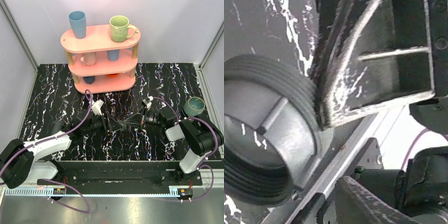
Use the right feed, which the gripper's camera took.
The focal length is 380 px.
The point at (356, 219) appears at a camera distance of 10.9 cm.
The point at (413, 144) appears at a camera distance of 76.2 cm.
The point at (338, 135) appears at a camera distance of 50.8 cm.
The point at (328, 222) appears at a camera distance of 44.1 cm.
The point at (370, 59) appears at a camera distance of 17.2 cm.
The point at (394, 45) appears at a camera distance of 19.8 cm.
